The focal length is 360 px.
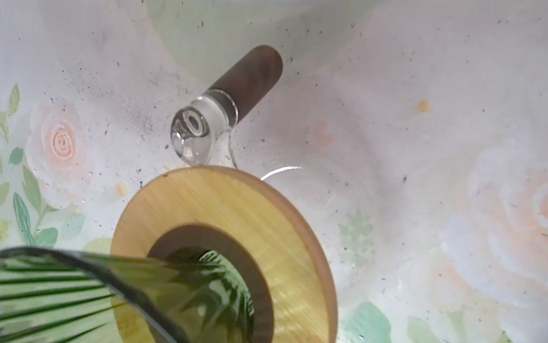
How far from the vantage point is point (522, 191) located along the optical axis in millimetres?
200

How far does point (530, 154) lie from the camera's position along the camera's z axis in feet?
0.648

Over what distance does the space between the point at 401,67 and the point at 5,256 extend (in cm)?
20.6

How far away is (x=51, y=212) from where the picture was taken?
35.2cm

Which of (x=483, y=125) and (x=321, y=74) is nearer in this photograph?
(x=483, y=125)

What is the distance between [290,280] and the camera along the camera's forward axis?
0.120 meters

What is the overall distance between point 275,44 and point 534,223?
176mm

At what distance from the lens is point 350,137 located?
232 millimetres

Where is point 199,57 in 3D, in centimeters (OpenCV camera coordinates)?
(-5.6, -7.6, 27.0)

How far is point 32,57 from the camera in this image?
342 millimetres

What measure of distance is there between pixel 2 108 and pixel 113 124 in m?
0.158

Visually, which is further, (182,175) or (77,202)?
(77,202)

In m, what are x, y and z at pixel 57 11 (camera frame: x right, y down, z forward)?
(-0.195, -0.133, 0.324)

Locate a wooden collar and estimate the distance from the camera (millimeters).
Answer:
(291, 224), 119 millimeters

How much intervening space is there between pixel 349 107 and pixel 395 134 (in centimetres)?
3.1

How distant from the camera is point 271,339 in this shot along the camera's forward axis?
12.4cm

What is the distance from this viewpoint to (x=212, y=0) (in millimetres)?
263

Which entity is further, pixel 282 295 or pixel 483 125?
pixel 483 125
